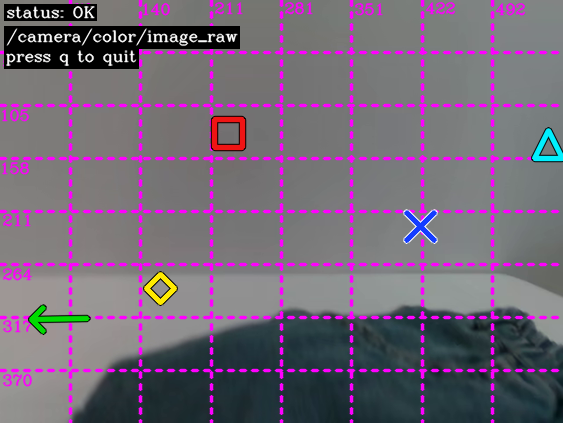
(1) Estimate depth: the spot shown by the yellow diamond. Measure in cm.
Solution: 42.9 centimetres
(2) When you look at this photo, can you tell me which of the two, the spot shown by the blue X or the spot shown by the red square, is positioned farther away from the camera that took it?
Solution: The spot shown by the blue X
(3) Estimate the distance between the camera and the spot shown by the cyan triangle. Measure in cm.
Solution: 68.6 centimetres
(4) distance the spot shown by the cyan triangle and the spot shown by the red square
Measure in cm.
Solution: 45.7 centimetres
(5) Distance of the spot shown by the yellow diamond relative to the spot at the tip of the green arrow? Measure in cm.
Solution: 11.1 centimetres
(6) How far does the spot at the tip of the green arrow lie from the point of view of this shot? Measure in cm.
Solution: 33.6 centimetres
